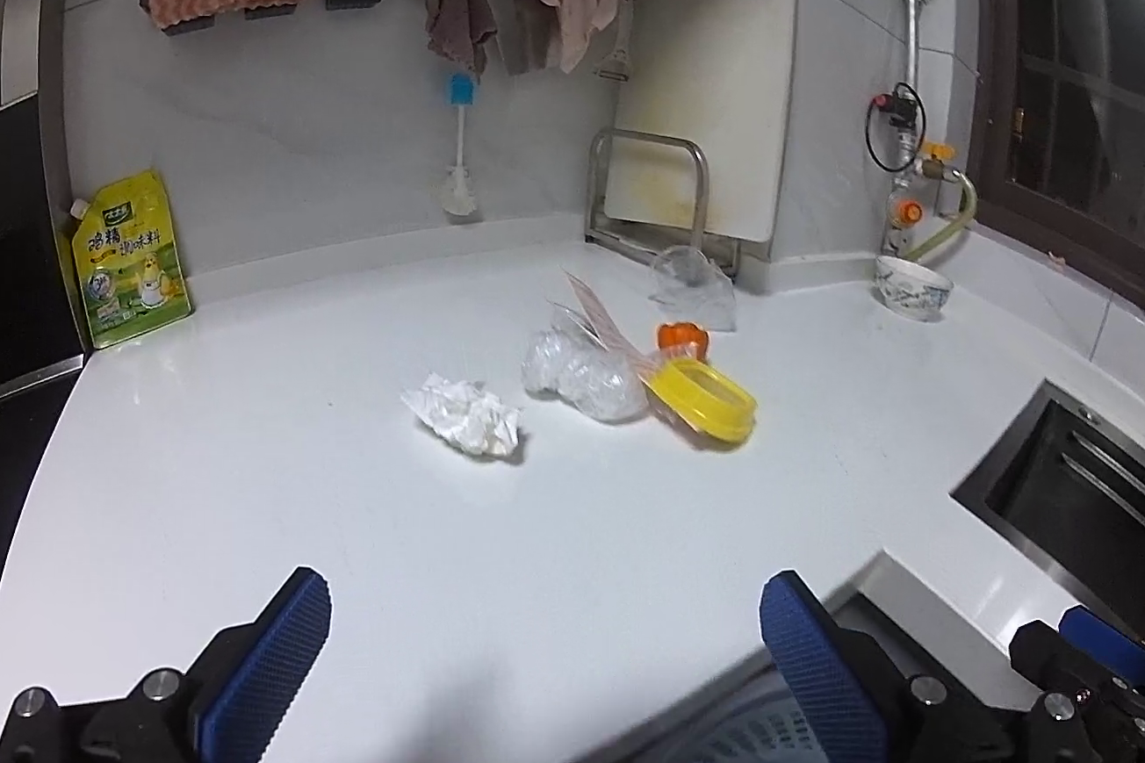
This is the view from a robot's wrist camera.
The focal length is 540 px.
Query: A person facing toward the camera: which side of the yellow seasoning pouch is the white tissue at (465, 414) on for them, left or right?
Result: Left.
Query: If I crop a thin strip at a time from the right side, which of the white tissue or the yellow seasoning pouch stays in the picture longer?
Result: The yellow seasoning pouch.
Query: If you slide a sheet of paper down over the printed photo from its top edge, which of the white tissue or the yellow seasoning pouch gets hidden first?
Result: The yellow seasoning pouch.
